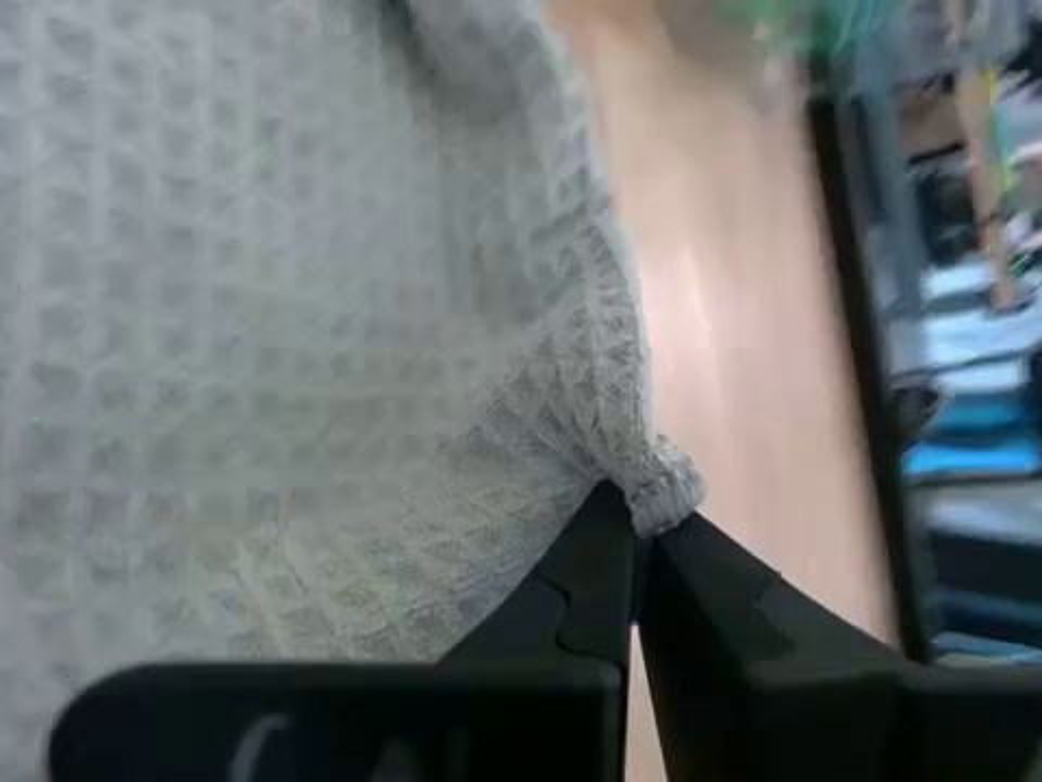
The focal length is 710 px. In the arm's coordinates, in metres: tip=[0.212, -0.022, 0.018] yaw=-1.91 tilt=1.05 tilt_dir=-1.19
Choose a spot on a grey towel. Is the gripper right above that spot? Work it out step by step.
Grey towel: pixel (665, 483)
Where the gripper would land: (498, 519)
Gap right in the picture ≈ -0.009 m (measured in the arm's xy plane; from this camera angle, the point appears right of the landing spot)
Gap up in the picture ≈ 0.003 m
Picture right, in the arm's axes = (cos(yaw), sin(yaw)) = (cos(-1.91), sin(-1.91)) = (-0.333, -0.943)
Picture up, in the arm's axes = (-sin(yaw), cos(yaw)) = (0.943, -0.333)
Move = gap right · picture right + gap up · picture up = -0.009 · (-0.333, -0.943) + 0.003 · (0.943, -0.333) = (0.006, 0.007) m
Goal = tip + move = (0.212, -0.022) + (0.006, 0.007) = (0.218, -0.015) m
Length of the move = √(0.006² + 0.007²) = 0.009 m
Lined up (within 0.02 m)? 0.009 < 0.02, so yes
